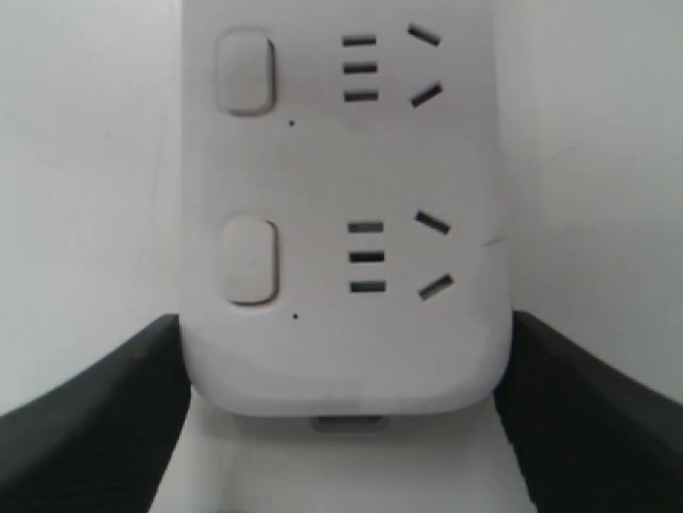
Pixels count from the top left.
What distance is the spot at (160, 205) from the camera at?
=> I'd estimate 14.4 cm.
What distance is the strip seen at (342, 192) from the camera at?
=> I'd estimate 10.6 cm.
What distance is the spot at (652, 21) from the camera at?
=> I'd estimate 14.5 cm.
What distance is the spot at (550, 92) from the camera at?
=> I'd estimate 14.3 cm.
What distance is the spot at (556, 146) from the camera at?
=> I'd estimate 14.1 cm.
